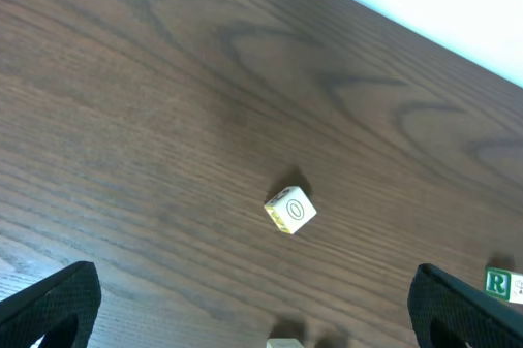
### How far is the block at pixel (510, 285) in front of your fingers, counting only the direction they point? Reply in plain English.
Depth-wise, along the approach, the block at pixel (510, 285) lies in front of the fingers by 18.7 cm.

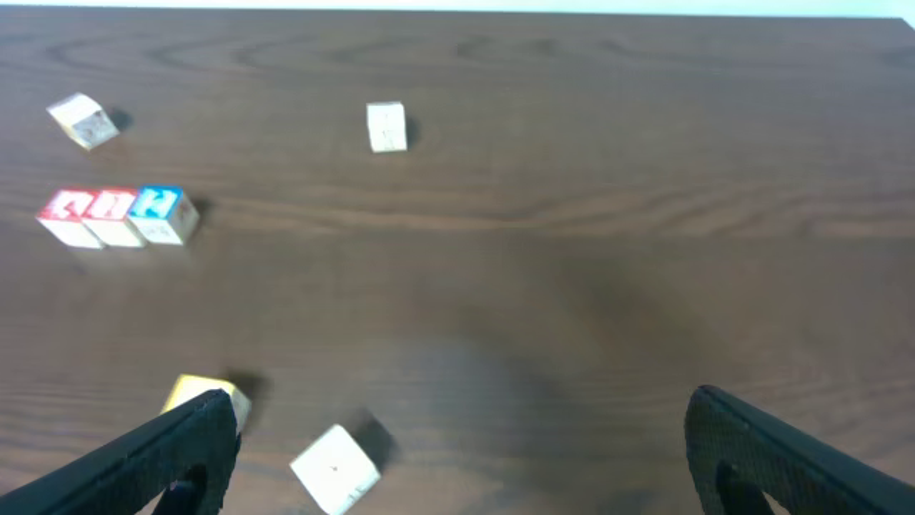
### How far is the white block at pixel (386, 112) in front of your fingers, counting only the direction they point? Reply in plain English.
Depth-wise, along the approach, the white block at pixel (386, 112) lies in front of the fingers by 33.8 cm.

